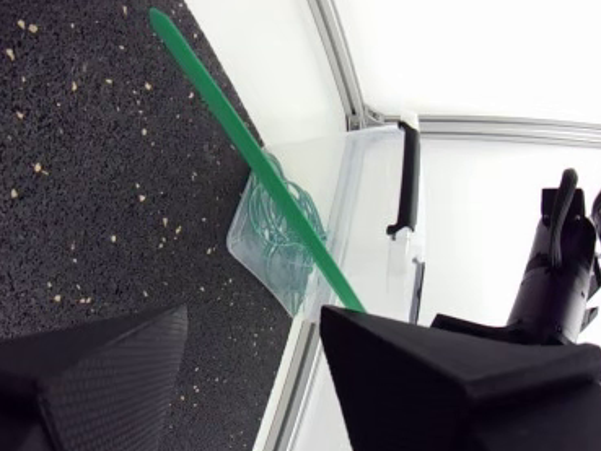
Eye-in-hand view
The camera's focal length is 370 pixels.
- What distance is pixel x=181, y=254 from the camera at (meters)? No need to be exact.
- roughly 0.30 m
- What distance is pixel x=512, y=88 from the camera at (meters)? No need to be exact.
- roughly 0.67 m
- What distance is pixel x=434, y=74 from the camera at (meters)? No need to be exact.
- roughly 0.71 m
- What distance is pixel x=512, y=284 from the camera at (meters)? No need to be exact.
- roughly 0.59 m
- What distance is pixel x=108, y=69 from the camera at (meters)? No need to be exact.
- roughly 0.21 m
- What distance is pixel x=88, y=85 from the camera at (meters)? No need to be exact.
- roughly 0.20 m
